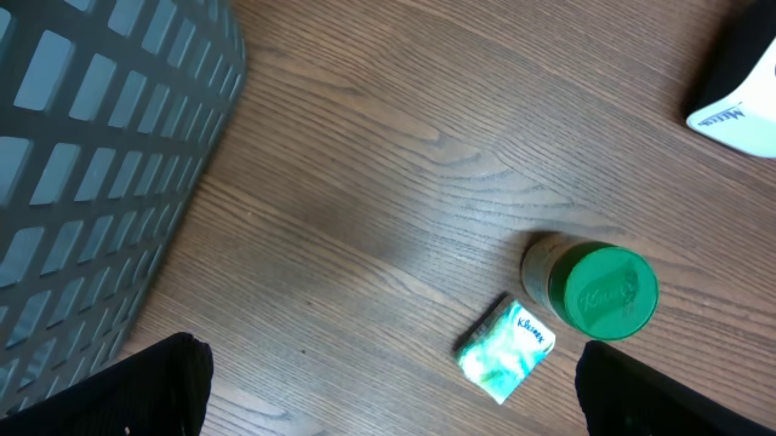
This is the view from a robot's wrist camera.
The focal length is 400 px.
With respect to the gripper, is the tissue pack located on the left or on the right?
Right
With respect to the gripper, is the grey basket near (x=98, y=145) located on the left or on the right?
Left
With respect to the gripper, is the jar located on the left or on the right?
Right
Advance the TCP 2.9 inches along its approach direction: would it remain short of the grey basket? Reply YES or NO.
YES
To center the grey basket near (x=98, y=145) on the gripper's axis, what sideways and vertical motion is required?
Left by 4.9 inches / up by 1.1 inches
